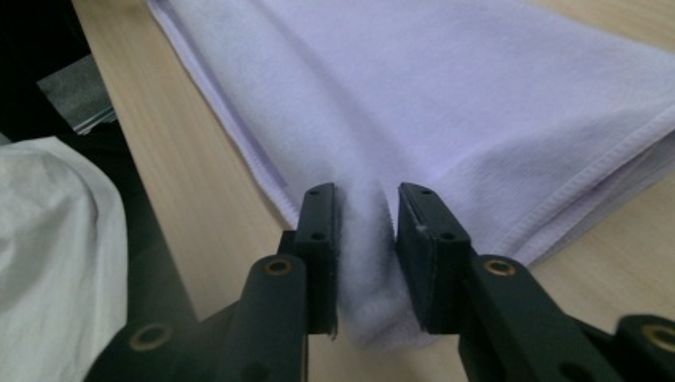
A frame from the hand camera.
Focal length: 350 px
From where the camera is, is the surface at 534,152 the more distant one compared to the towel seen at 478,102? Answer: no
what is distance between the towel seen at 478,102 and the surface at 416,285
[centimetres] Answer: Roughly 12.2 cm.
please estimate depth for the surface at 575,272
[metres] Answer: 0.133 m, roughly.
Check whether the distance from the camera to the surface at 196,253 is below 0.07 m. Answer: no
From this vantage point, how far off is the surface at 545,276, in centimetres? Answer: The depth is 13.1 cm.
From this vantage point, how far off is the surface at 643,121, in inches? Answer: Estimated at 4.0 in.
